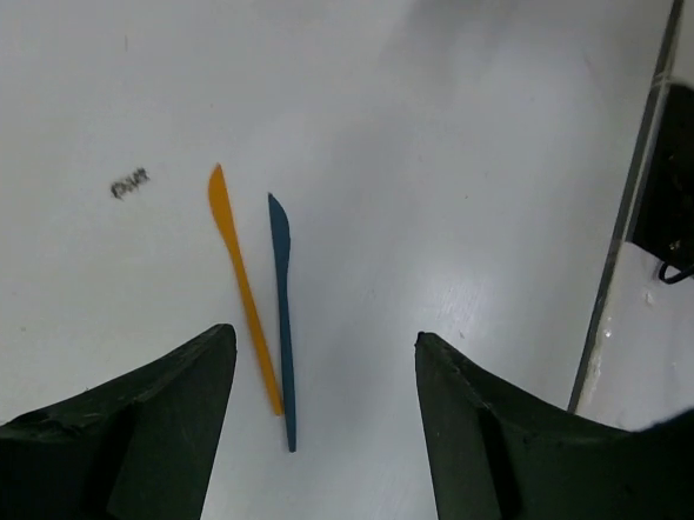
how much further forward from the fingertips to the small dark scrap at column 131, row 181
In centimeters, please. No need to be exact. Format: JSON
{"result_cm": 18}
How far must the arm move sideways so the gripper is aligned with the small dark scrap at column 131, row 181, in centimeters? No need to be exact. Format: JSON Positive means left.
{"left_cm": 15}
